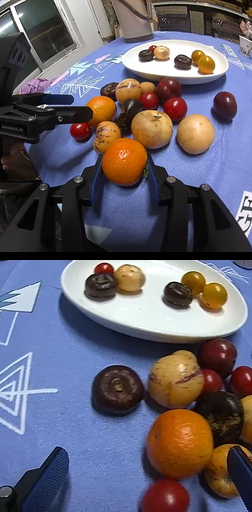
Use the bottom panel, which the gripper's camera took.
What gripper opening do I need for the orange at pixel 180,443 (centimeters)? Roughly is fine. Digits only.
4
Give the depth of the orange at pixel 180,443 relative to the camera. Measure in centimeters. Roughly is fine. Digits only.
12
